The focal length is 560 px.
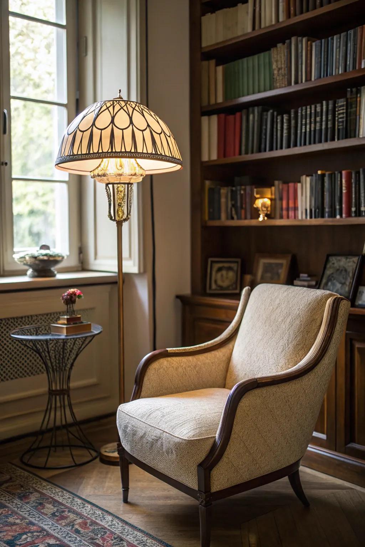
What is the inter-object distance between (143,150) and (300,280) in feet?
4.20

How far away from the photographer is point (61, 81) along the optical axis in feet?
11.6

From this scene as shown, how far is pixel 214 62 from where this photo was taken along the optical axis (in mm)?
3379

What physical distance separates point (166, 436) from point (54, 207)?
201cm

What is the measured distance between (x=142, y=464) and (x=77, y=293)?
970 millimetres

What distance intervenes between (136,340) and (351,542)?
1.71 meters

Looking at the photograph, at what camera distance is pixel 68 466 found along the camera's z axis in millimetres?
2742

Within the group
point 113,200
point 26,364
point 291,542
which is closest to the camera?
point 291,542

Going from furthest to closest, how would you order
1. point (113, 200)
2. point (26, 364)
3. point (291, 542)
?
point (26, 364) → point (113, 200) → point (291, 542)

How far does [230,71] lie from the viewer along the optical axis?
3.32 meters

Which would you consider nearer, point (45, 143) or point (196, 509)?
point (196, 509)

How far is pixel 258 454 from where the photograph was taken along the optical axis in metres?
2.02

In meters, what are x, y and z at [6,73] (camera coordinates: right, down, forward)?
(-1.01, -1.15, 3.23)

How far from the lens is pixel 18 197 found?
3.37 m

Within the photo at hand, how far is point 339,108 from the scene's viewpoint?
2.79m

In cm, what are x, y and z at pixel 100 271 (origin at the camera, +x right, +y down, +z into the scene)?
(-52, -1, 355)

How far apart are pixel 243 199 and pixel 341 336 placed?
1.31 meters

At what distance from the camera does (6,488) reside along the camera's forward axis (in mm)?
2502

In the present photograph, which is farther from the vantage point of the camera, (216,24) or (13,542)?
(216,24)

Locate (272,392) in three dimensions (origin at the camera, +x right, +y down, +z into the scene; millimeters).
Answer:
(320, 424, 2010)

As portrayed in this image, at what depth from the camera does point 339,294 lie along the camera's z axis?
2.84 m

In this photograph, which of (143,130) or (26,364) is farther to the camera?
(26,364)

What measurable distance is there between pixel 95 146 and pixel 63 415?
1.77 meters
